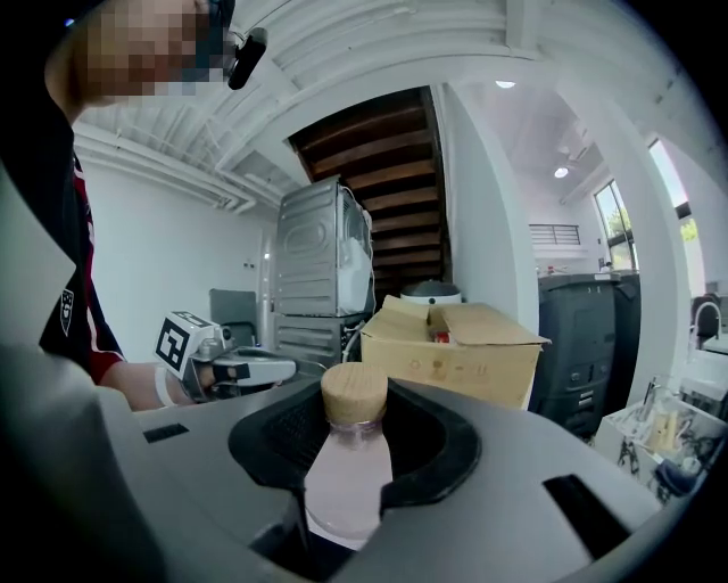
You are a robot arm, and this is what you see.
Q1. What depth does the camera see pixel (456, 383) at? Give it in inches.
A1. Approx. 16 in.

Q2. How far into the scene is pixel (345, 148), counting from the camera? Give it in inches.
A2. Approx. 54 in.

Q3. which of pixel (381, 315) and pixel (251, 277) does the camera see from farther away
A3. Pixel (251, 277).

